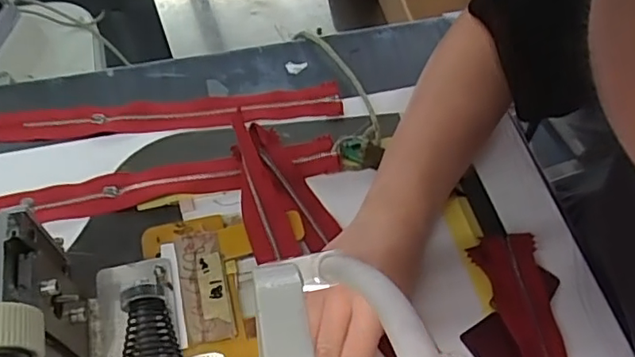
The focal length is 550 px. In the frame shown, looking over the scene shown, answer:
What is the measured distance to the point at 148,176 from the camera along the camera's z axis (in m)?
0.428

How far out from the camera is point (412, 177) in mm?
401

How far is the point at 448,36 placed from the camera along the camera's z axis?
46.1 centimetres

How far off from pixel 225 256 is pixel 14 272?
5.62 inches

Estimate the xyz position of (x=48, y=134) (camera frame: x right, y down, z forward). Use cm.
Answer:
(-22.5, -3.7, 45.5)

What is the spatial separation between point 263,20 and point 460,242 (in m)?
0.631

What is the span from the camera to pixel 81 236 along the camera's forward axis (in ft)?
1.327

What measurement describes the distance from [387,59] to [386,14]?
1.480 ft

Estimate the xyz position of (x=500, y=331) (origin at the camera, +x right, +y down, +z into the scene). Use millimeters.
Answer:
(127, 106, 383)

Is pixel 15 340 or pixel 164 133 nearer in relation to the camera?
pixel 15 340

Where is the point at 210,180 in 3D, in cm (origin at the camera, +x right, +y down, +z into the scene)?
(-8.5, 0.2, 43.4)

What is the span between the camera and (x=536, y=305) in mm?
401

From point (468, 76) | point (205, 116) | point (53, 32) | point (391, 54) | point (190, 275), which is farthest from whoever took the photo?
point (53, 32)

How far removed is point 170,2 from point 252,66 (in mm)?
520

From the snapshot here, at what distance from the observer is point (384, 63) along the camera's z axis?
1.694ft

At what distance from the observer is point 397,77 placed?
0.507 meters

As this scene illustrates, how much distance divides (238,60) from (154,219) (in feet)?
0.576

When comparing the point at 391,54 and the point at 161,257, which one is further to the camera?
the point at 391,54

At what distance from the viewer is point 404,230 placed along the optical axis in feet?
1.233

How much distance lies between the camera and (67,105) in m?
0.470

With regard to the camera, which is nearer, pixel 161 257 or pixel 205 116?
pixel 161 257

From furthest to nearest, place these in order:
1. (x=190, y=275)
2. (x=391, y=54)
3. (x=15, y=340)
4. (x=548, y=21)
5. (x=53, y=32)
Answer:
(x=548, y=21), (x=53, y=32), (x=391, y=54), (x=190, y=275), (x=15, y=340)

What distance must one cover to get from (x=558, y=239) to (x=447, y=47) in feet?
0.577
